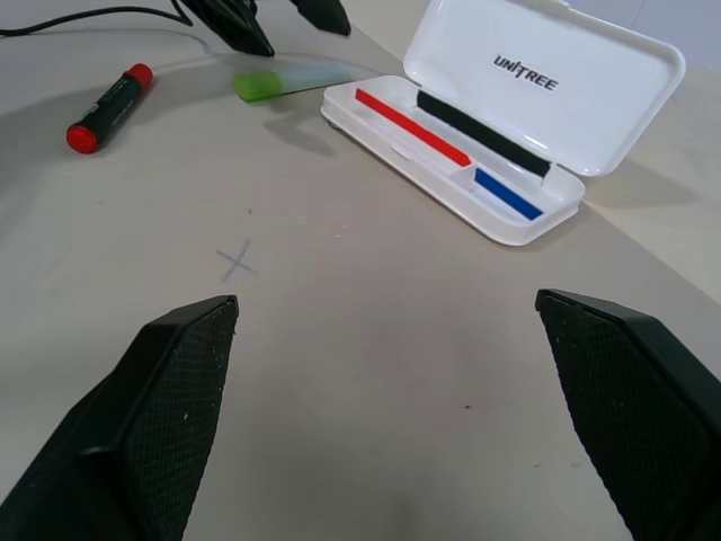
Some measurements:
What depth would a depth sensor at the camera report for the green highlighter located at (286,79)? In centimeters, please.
37.2
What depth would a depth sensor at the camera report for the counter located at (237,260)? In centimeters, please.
22.3
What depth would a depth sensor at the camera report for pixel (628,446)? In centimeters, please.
6.9
